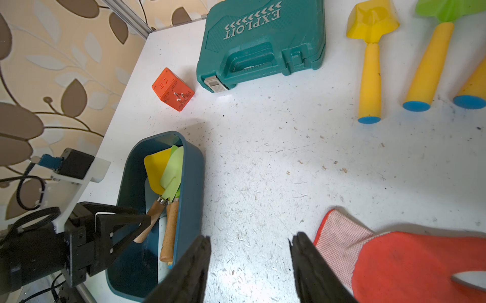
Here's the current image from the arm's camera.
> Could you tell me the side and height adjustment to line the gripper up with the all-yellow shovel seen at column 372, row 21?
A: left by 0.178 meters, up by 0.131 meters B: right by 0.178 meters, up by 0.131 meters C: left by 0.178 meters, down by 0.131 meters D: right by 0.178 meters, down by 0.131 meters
B
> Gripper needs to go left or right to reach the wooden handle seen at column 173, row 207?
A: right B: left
B
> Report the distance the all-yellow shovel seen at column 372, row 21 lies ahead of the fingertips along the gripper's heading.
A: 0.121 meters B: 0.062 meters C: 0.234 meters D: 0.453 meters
C
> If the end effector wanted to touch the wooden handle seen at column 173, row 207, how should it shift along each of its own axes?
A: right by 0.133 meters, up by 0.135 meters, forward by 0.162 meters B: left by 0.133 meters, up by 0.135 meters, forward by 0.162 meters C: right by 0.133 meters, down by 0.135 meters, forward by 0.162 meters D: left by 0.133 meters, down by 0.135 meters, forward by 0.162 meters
D
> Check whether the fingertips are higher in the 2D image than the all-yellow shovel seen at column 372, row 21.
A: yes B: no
B
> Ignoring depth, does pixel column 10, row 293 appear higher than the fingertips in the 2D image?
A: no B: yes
A
